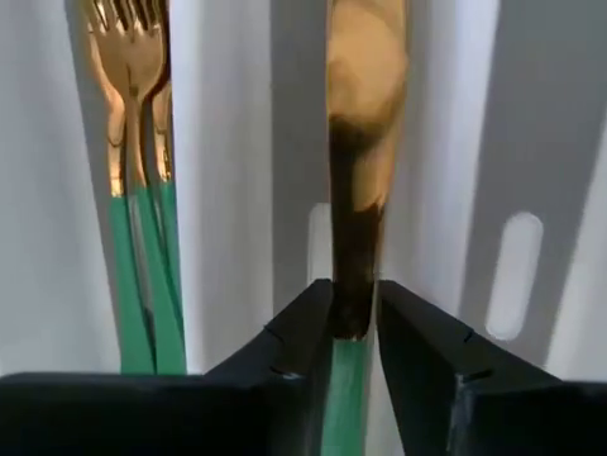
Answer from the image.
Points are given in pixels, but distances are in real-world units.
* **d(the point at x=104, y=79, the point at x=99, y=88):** 4 mm
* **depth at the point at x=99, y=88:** 114 mm
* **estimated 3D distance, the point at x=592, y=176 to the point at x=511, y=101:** 30 mm
